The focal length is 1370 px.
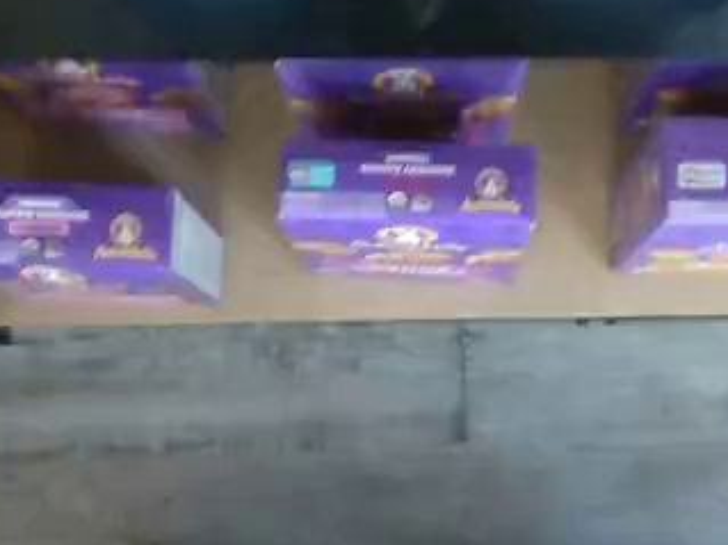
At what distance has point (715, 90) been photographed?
2.715ft

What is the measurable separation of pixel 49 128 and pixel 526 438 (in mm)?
404

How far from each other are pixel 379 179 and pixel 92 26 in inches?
16.57

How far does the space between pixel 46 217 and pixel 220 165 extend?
225mm

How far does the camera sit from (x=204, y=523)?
3.293ft

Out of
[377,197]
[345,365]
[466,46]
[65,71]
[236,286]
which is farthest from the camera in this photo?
[345,365]

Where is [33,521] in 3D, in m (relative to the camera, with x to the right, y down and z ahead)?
(-0.239, 0.180, 1.010)

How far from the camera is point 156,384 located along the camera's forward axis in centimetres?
102.1

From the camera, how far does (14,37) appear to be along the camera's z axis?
1.113 ft

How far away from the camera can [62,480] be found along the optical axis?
101.3 cm

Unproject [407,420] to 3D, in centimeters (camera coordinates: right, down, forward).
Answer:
(3.2, 10.9, 100.7)

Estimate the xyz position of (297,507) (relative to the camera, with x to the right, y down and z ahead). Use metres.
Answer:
(-0.048, 0.172, 1.002)

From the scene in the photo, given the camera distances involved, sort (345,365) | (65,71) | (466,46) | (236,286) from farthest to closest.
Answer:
(345,365)
(236,286)
(65,71)
(466,46)

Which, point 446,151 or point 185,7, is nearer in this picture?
point 185,7

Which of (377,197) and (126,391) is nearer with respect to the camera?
(377,197)

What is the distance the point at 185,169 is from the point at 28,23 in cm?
63.1

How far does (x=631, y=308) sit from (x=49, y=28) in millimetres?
676

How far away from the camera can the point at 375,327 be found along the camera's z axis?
1020 mm

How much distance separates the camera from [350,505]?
100.0cm

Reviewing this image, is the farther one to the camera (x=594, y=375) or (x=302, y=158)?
(x=594, y=375)

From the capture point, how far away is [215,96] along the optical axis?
0.901m

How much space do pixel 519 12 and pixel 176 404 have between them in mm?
735

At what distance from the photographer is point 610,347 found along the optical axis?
100.7 centimetres
